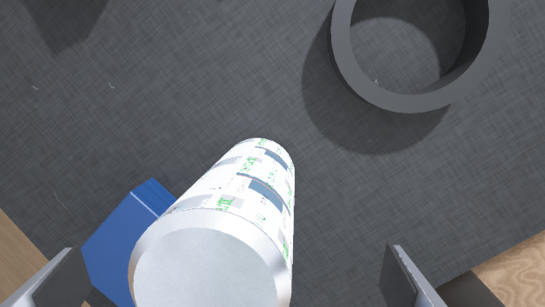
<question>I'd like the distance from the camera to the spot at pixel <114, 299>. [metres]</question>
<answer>Roughly 0.218 metres.</answer>
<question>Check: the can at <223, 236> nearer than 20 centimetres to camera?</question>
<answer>Yes.</answer>
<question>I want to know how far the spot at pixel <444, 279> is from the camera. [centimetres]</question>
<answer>Roughly 22.9 centimetres.</answer>
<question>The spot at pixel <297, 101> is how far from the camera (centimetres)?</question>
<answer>Roughly 20.9 centimetres.</answer>
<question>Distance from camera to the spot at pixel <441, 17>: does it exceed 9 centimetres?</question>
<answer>Yes.</answer>
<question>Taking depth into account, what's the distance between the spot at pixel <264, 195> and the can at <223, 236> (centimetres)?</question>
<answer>Roughly 3.1 centimetres.</answer>
